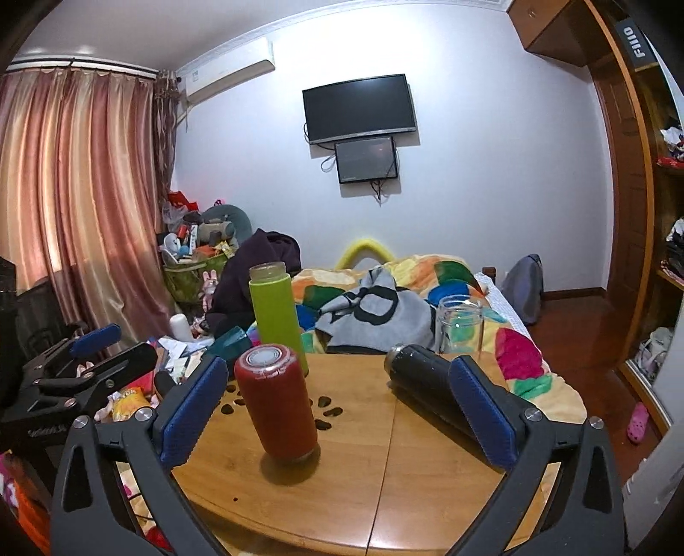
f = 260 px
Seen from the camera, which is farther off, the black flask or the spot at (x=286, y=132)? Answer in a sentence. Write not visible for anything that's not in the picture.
Of the black flask and the spot at (x=286, y=132), the one with the larger depth is the spot at (x=286, y=132).
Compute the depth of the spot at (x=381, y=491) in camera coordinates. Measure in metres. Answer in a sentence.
Along the camera's viewing axis, the spot at (x=381, y=491) is 0.190 m out.
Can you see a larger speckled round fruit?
nope
